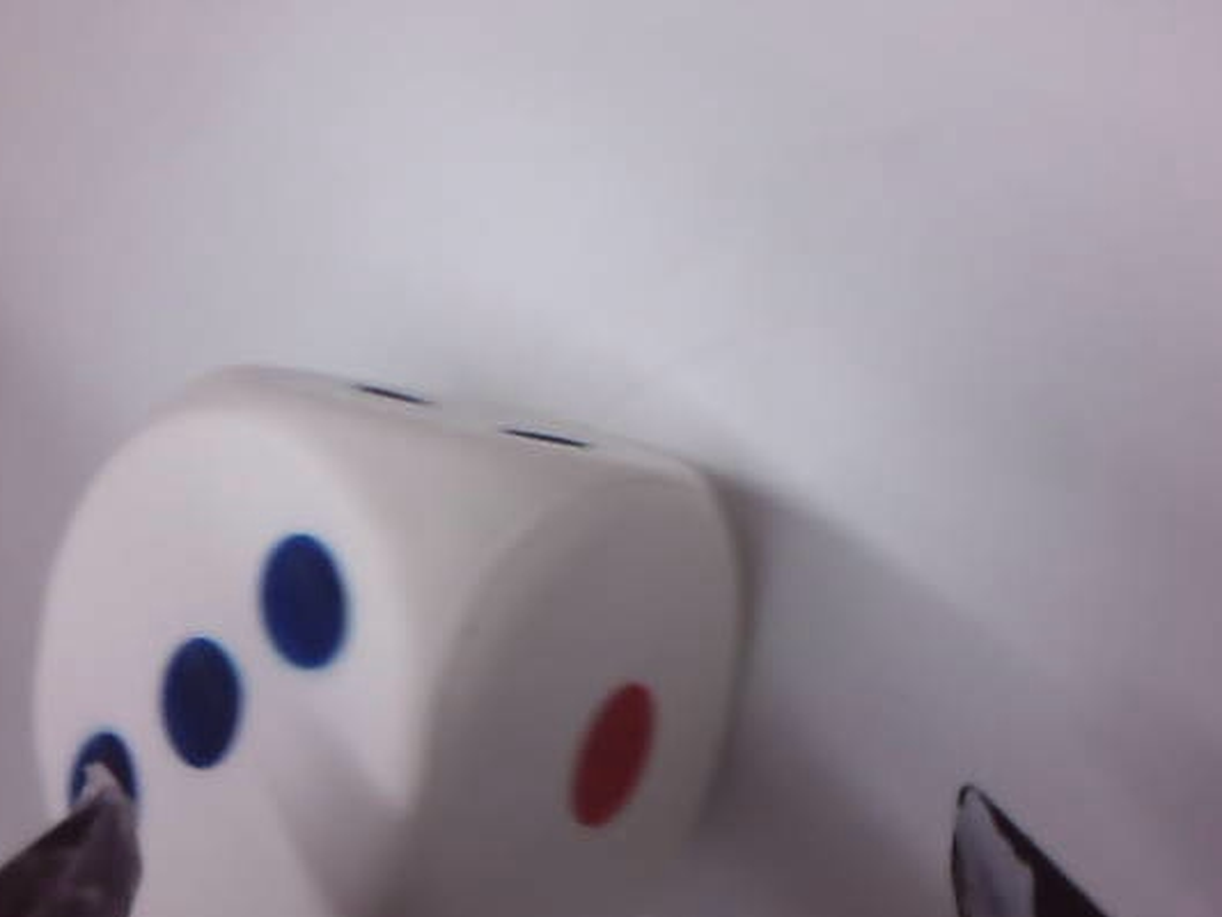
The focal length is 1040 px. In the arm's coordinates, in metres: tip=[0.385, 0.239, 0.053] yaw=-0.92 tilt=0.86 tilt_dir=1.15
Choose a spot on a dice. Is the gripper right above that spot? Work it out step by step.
Dice: pixel (400, 654)
Spot straight below the gripper: (869, 708)
Offset right in the image: about -0.027 m
Offset up in the image: about 0.011 m
Image right, in the arm's axes = (cos(yaw), sin(yaw)) = (cos(-0.92), sin(-0.92)) = (0.606, -0.796)
Image up, in the arm's axes = (-sin(yaw), cos(yaw)) = (0.796, 0.606)
Move = offset right * image right + offset up * image up = -0.027 * (0.606, -0.796) + 0.011 * (0.796, 0.606) = (-0.008, 0.028) m
Target = tip + move = (0.385, 0.239) + (-0.008, 0.028) = (0.377, 0.267) m
Length of the move = sqrt((-0.008)^2 + 0.028^2) = 0.029 m
Lined up (within 0.02 m)? 0.029 >= 0.02, so no
